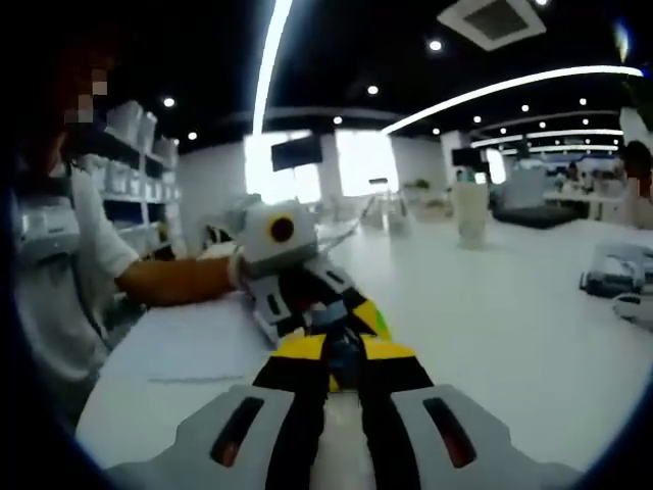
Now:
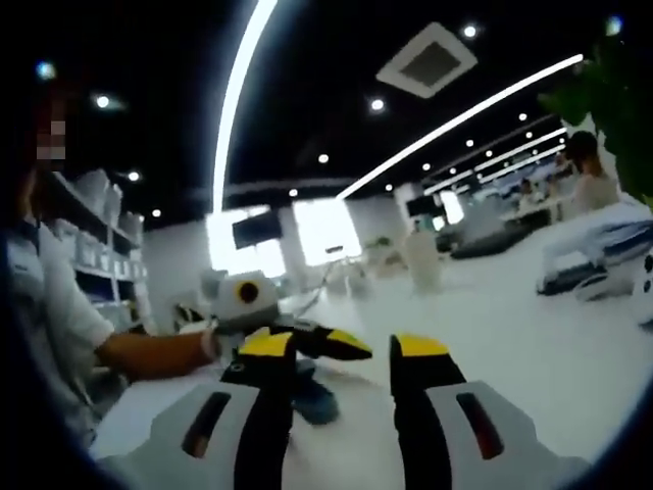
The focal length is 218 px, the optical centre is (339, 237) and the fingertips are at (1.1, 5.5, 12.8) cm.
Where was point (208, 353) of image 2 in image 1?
[232, 282]
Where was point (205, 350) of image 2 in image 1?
[229, 278]
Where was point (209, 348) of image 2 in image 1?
[234, 277]
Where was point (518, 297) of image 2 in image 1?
[560, 282]
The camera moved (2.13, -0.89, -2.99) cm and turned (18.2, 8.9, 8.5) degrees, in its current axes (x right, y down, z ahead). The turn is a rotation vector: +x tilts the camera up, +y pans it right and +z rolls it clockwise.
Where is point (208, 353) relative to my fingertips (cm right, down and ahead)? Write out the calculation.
Match in image 1: (232, 282)
Lens distortion: too large to triangulate
Depth ≈ 24.6 cm
Right of the camera ≈ -19.4 cm
Down from the camera ≈ 17.2 cm
Offset = (right, down, depth) − fingertips = (-19.4, 17.2, 24.6) − (1.1, 5.5, 12.8) = (-20.5, 11.7, 11.8) cm
Between the fingers? no
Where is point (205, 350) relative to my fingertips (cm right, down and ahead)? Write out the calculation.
Match in image 1: (229, 278)
Lens distortion: too large to triangulate
Depth ≈ 24.8 cm
Right of the camera ≈ -20.0 cm
Down from the camera ≈ 16.9 cm
Offset = (right, down, depth) − fingertips = (-20.0, 16.9, 24.8) − (1.1, 5.5, 12.8) = (-21.1, 11.4, 12.0) cm
Between the fingers? no
